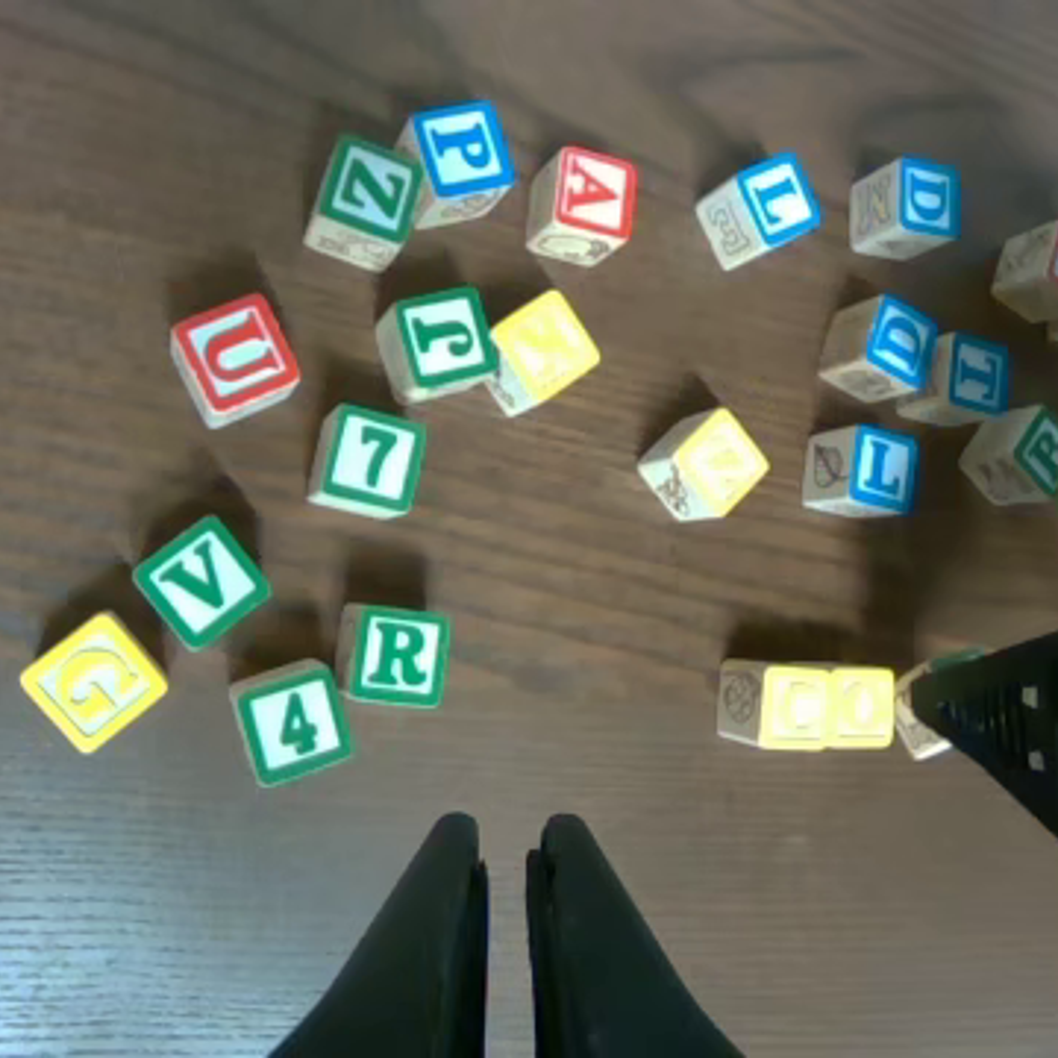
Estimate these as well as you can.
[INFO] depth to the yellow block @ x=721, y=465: 34.8 cm
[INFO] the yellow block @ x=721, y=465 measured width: 2.9 cm
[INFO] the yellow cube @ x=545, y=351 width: 3.7 cm
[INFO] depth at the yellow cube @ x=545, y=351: 32.7 cm
